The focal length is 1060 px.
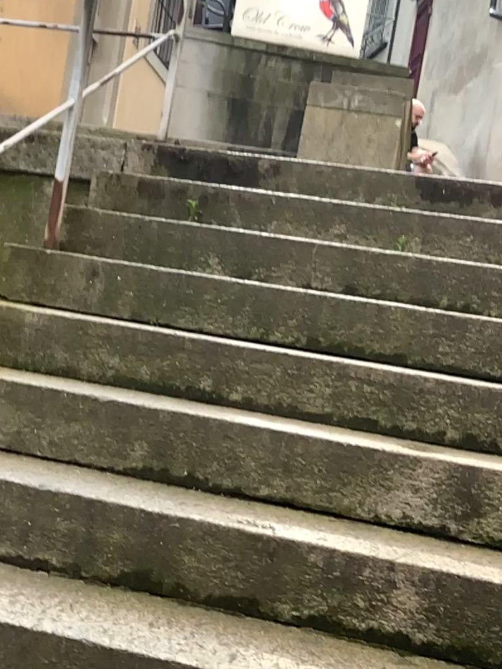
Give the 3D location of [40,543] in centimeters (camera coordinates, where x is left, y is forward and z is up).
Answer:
(41, 205, -41)

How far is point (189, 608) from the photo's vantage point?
1.96 m

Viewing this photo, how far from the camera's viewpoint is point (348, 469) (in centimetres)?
229

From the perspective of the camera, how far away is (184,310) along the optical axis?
297cm

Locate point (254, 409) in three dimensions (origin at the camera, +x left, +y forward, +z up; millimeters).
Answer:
(-7, 2596, -185)

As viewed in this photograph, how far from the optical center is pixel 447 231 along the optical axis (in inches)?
137

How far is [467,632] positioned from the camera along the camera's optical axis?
1914 mm

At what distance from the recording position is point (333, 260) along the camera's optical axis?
326 centimetres

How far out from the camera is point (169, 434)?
237 cm

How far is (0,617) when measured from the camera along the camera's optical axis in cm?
174

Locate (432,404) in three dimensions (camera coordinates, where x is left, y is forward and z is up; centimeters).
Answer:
(-44, 257, -17)

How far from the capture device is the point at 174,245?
10.9ft
